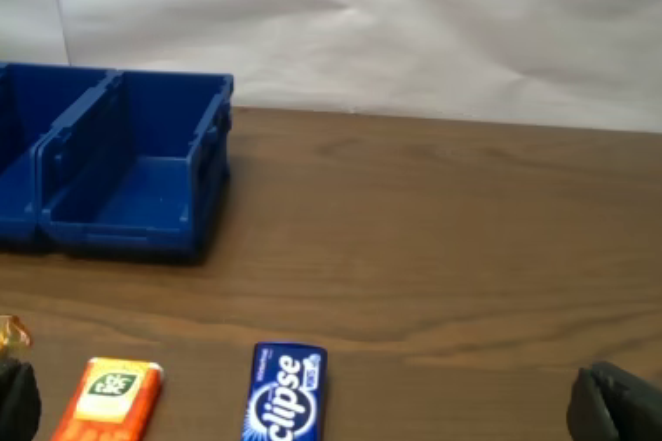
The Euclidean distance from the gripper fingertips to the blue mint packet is 18 centimetres.
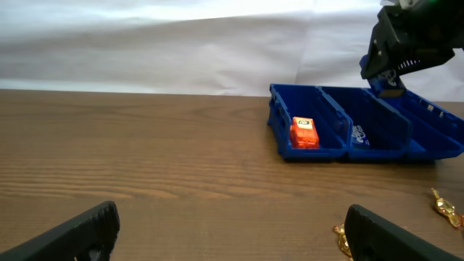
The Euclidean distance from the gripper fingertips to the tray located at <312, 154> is 31 centimetres.
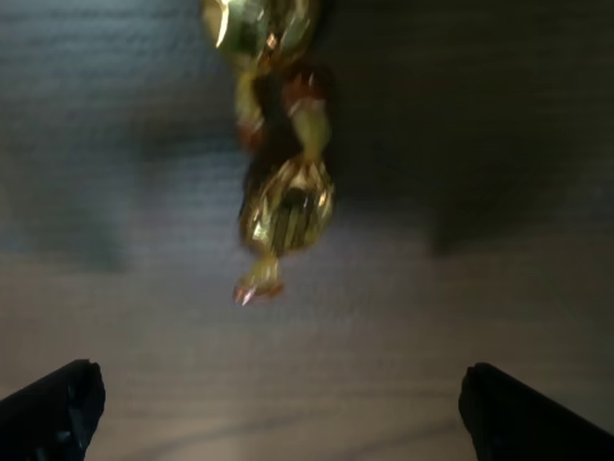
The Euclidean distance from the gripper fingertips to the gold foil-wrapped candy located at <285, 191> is 4 centimetres.
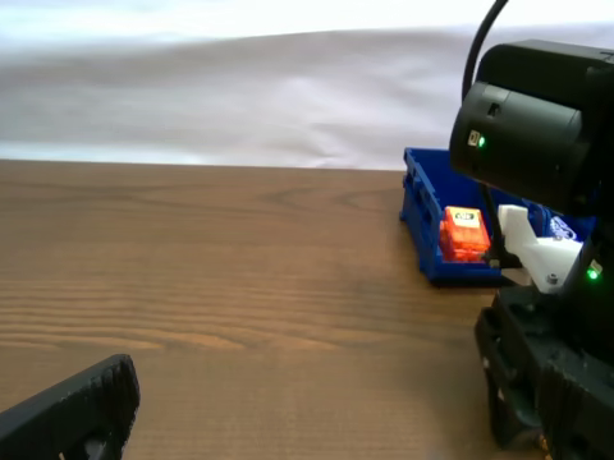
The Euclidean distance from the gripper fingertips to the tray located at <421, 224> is 33 centimetres.
